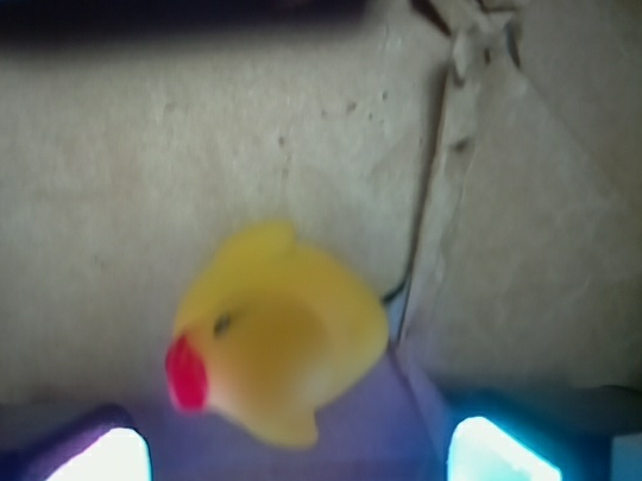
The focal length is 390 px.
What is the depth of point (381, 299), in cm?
7.2
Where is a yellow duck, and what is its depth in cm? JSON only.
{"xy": [281, 329], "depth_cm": 5.1}
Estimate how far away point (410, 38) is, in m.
0.065
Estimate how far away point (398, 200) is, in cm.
7.0
